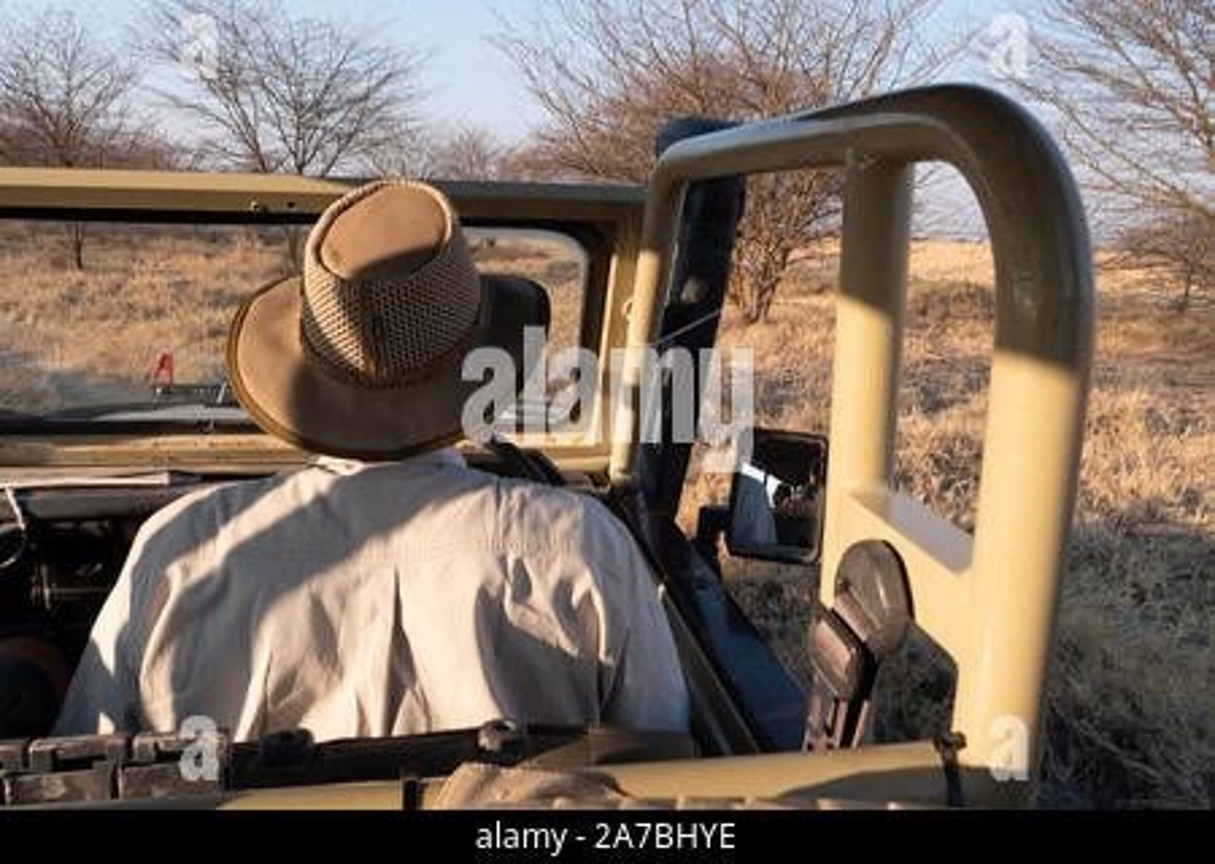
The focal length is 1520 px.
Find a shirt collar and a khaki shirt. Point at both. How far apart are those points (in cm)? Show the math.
Shirt collar: pixel (411, 463), depth ≈ 153.2 cm
Khaki shirt: pixel (379, 611), depth ≈ 146.4 cm
Offset in the image plane ≈ 14.3 cm
Depth offset = 153.2 - 146.4 = 6.8 cm
Straight-line distance = √(offset in the image plane² + depth offset²) = √(14.3² + 6.8²) = 15.8 cm
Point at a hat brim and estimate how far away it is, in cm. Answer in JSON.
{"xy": [349, 403], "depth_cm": 154.1}
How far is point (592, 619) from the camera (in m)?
1.50
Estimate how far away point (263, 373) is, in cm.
161.3
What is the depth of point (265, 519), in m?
1.47
